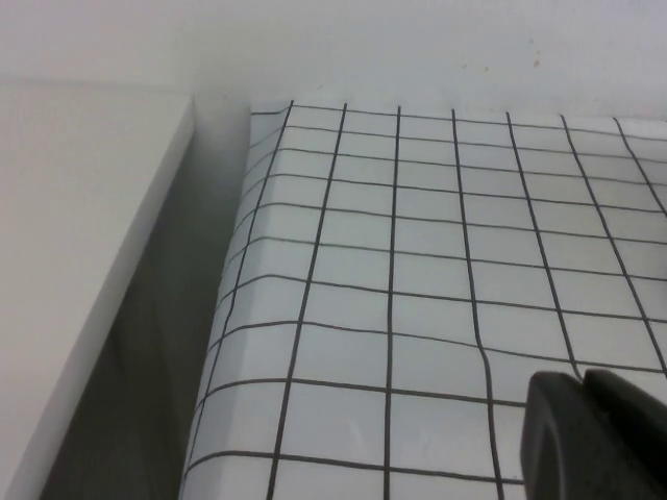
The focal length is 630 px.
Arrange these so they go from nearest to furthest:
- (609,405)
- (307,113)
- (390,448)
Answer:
(609,405), (390,448), (307,113)

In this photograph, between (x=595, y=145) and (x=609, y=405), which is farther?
(x=595, y=145)

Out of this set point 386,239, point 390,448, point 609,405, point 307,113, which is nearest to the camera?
point 609,405

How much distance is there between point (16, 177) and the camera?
0.45 meters

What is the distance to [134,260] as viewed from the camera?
0.42m

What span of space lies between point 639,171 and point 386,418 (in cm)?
34.2

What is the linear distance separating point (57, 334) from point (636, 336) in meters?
0.32

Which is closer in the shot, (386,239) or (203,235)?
(386,239)

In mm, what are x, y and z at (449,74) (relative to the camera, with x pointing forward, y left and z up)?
(575, -109, 168)

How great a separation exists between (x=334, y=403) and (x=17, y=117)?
38.0cm

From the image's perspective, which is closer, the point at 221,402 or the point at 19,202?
the point at 221,402

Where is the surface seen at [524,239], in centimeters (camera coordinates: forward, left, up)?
(43.0, -13.3, 1.3)

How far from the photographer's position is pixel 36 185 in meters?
0.44

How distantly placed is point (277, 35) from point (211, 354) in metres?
0.33

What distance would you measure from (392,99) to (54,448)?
41.8 centimetres

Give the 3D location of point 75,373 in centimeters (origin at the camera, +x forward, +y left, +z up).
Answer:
(32.8, 13.1, -6.0)

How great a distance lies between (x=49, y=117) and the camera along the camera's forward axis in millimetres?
521

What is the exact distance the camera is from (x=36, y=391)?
0.30 metres

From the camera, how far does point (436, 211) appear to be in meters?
0.45

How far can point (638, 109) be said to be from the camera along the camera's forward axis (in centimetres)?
60.1

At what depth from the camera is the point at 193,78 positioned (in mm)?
572

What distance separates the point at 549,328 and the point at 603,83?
0.33 m

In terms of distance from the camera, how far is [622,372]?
338 mm
